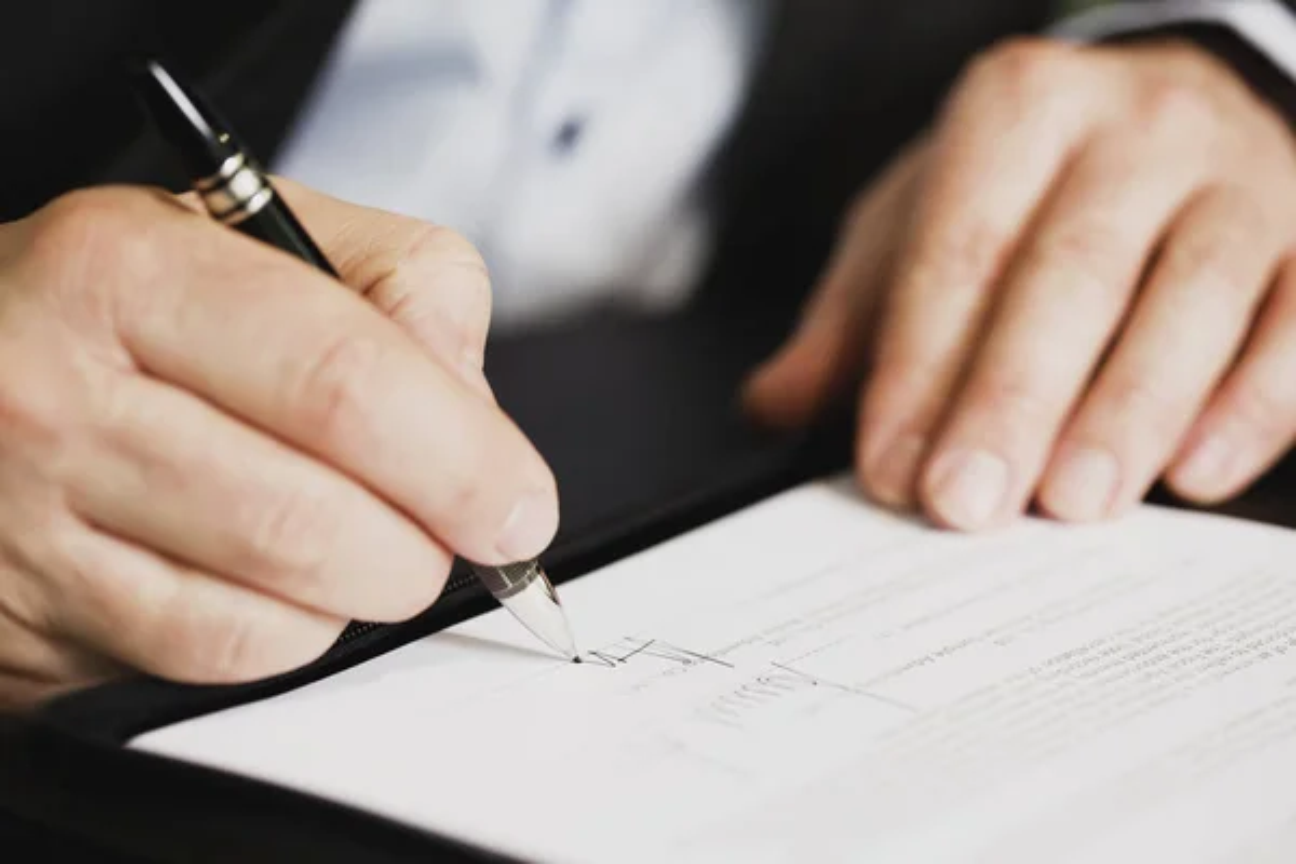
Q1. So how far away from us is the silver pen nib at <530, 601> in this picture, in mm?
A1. 351 mm from the camera.

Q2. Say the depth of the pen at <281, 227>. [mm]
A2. Maybe 329 mm.

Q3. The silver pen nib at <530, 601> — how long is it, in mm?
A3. About 23 mm, I think.

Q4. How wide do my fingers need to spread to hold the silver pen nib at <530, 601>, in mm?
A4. I'd estimate 9 mm.

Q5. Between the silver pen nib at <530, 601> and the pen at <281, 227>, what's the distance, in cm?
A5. That's roughly 7.8 cm.

